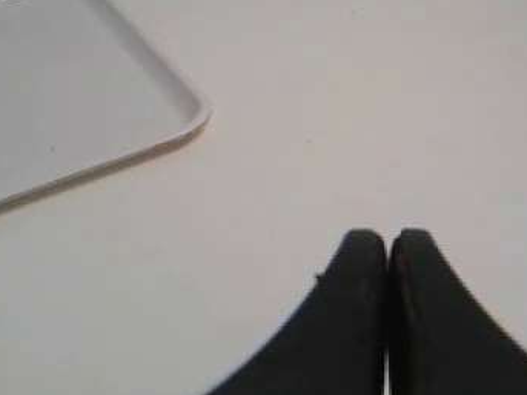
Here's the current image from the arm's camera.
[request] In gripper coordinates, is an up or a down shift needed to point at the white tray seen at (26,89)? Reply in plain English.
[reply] It's down in the gripper's frame.
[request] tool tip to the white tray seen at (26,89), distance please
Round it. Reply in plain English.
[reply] The white tray is 44 cm away.
